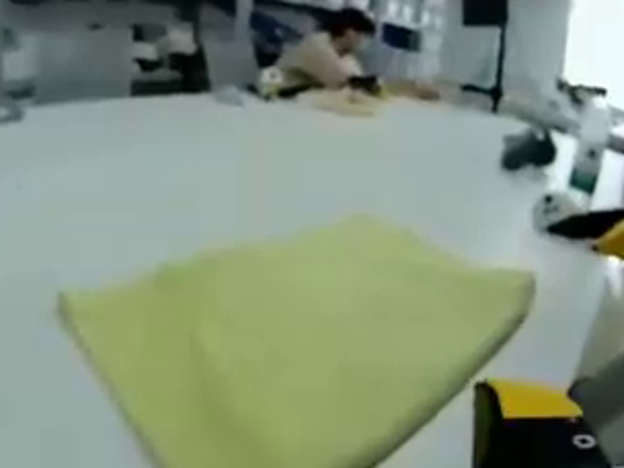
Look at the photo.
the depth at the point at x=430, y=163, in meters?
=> ~0.84 m
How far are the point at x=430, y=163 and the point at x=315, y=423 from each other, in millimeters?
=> ~692 mm
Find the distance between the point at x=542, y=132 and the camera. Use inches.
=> ~35 in
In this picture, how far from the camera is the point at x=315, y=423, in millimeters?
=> ~238 mm
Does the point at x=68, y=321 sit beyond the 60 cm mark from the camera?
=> no
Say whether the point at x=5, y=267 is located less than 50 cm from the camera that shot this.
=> yes
